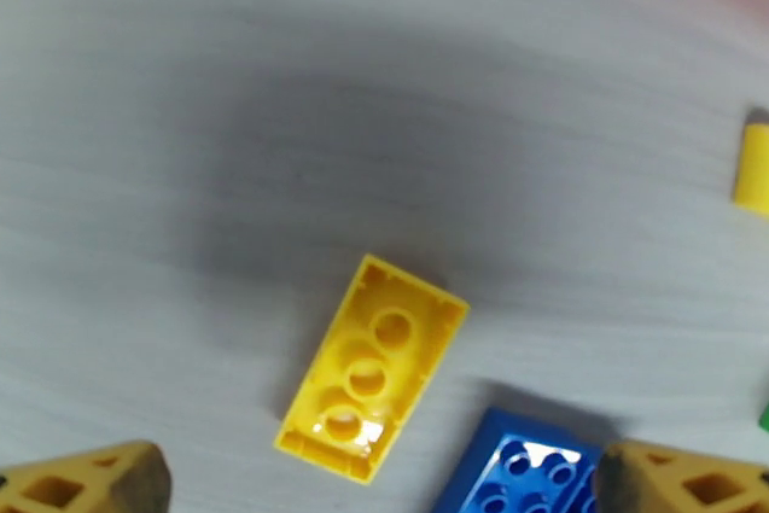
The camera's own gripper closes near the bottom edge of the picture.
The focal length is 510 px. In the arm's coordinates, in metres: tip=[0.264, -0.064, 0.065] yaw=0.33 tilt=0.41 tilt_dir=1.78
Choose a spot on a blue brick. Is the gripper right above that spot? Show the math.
Blue brick: pixel (511, 512)
Spot straight below the gripper: (369, 397)
Error right in the image ≈ 0.045 m
Error up in the image ≈ -0.043 m
Image right, in the arm's axes = (cos(yaw), sin(yaw)) = (cos(0.33), sin(0.33)) = (0.946, 0.324)
Image up, in the arm's axes = (-sin(yaw), cos(yaw)) = (-0.324, 0.946)
Move = error right × image right + error up × image up = 0.045 × (0.946, 0.324) + (-0.043) × (-0.324, 0.946) = (0.057, -0.026) m
New position = tip + move = (0.264, -0.064) + (0.057, -0.026) = (0.321, -0.090) m
Length of the move = √(0.057² + (-0.026)²) = 0.063 m
Lined up (within 0.02 m)? 0.063 ≥ 0.02, so no
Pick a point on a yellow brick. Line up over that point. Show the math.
Yellow brick: pixel (371, 367)
Spot straight below the gripper: (369, 397)
Error right in the image ≈ 0.001 m
Error up in the image ≈ 0.008 m
Image right, in the arm's axes = (cos(yaw), sin(yaw)) = (cos(0.33), sin(0.33)) = (0.946, 0.324)
Image up, in the arm's axes = (-sin(yaw), cos(yaw)) = (-0.324, 0.946)
Move = error right × image right + error up × image up = 0.001 × (0.946, 0.324) + 0.008 × (-0.324, 0.946) = (-0.002, 0.008) m
New position = tip + move = (0.264, -0.064) + (-0.002, 0.008) = (0.262, -0.056) m
Length of the move = √((-0.002)² + 0.008²) = 0.008 m
Lined up already (within 0.02 m)? 0.008 < 0.02, so yes
